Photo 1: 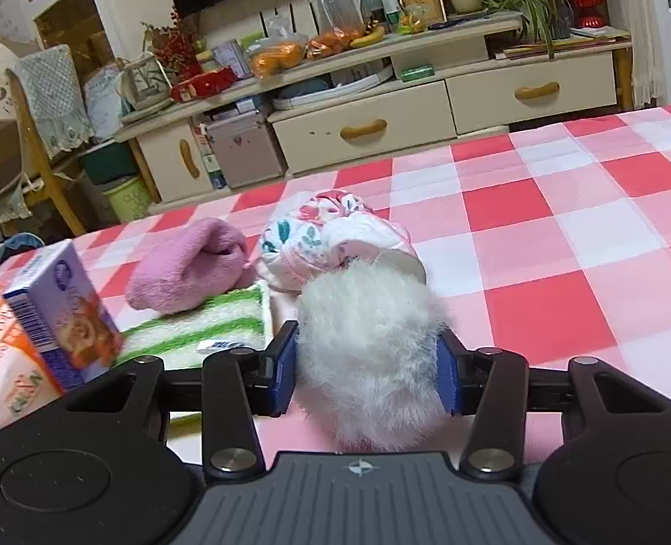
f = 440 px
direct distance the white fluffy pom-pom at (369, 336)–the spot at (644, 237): 18.2cm.
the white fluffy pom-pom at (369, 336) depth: 11.8cm.
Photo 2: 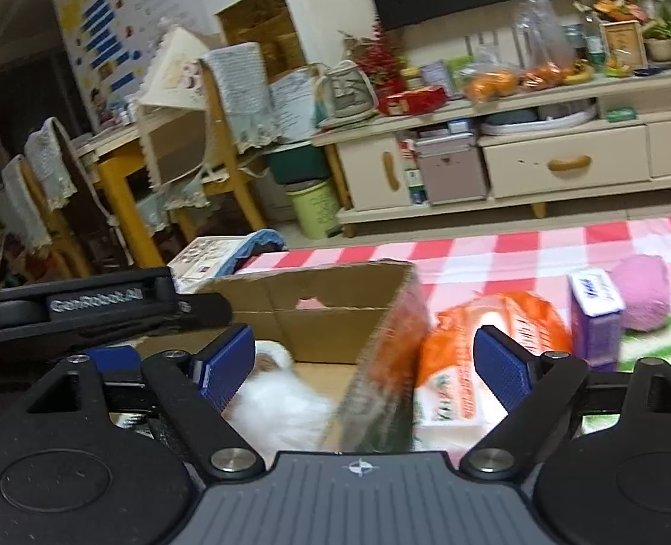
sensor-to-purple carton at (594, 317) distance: 23.0cm.
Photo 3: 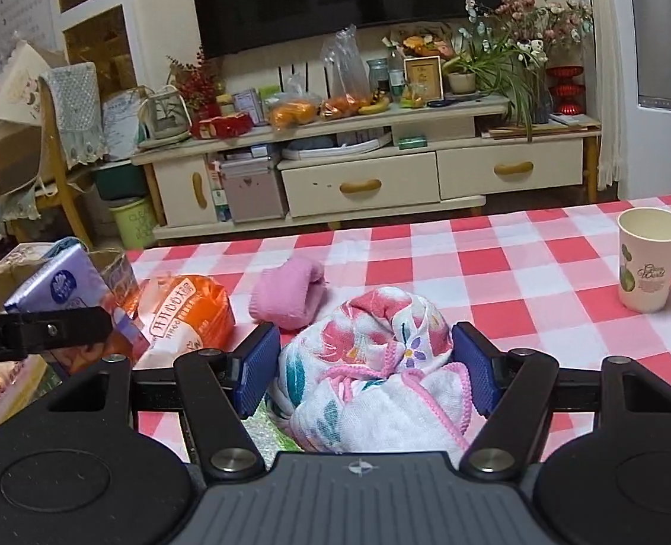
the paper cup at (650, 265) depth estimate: 31.0cm.
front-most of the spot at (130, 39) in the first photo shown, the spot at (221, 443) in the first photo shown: The spot at (221, 443) in the first photo shown.
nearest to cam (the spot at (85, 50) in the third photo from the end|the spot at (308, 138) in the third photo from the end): The spot at (308, 138) in the third photo from the end.
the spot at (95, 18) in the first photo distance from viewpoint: 144.9cm.
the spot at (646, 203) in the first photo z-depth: 22.0cm.
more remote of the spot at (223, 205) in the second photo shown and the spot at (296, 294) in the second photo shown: The spot at (223, 205) in the second photo shown.
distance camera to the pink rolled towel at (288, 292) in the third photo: 41.8cm.
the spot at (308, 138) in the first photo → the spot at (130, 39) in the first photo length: 92.1cm.
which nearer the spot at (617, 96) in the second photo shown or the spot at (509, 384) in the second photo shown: The spot at (509, 384) in the second photo shown.
